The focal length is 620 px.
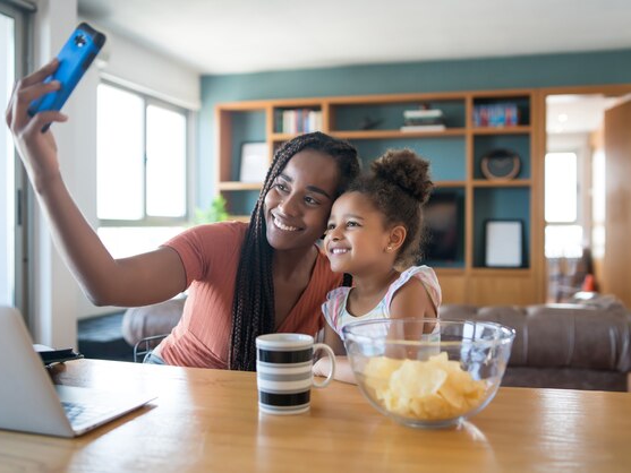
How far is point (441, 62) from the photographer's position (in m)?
5.84

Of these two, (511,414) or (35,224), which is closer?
(511,414)

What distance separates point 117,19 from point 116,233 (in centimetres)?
169

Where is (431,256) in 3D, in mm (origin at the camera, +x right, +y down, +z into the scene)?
(1103, 189, 5856)

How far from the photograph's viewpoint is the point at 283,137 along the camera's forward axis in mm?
5915

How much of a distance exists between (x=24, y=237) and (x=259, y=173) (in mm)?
2905

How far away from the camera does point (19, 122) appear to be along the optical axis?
0.89 metres

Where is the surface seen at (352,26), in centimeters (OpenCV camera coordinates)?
(29, -164, 479)

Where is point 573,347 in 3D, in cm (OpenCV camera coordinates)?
(98, 42, 233)

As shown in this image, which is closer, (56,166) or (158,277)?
(56,166)

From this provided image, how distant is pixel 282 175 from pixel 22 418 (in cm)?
93

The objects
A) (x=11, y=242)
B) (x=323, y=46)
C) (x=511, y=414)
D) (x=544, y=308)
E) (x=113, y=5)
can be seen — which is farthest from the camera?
(x=323, y=46)

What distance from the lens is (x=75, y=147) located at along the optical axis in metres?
4.15

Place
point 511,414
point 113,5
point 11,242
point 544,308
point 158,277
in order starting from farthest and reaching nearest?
1. point 113,5
2. point 11,242
3. point 544,308
4. point 158,277
5. point 511,414

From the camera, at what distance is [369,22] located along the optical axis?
15.4 ft

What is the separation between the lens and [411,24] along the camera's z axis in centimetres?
473

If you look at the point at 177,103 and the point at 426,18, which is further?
the point at 177,103

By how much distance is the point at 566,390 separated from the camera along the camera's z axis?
3.43ft

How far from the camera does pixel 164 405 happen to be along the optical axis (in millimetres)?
933

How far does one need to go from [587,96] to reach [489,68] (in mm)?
902

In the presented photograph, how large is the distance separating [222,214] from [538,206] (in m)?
2.90

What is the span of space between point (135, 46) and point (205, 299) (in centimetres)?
431

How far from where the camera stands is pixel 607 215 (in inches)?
239
